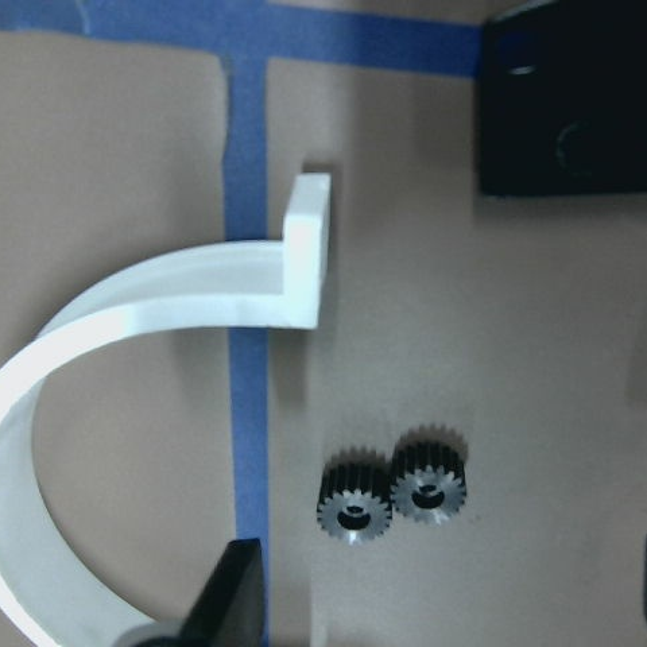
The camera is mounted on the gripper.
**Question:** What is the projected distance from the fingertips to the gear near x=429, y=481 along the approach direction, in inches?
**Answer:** 0.5 inches

